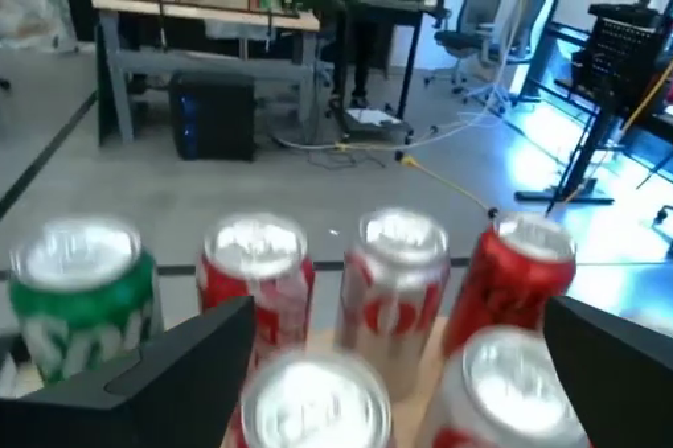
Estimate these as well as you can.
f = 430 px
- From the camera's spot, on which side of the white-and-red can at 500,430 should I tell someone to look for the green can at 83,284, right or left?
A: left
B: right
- A
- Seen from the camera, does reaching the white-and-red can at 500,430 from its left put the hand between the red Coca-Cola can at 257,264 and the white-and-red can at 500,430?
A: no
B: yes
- B
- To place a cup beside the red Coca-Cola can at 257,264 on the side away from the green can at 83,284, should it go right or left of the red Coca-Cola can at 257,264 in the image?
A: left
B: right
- B
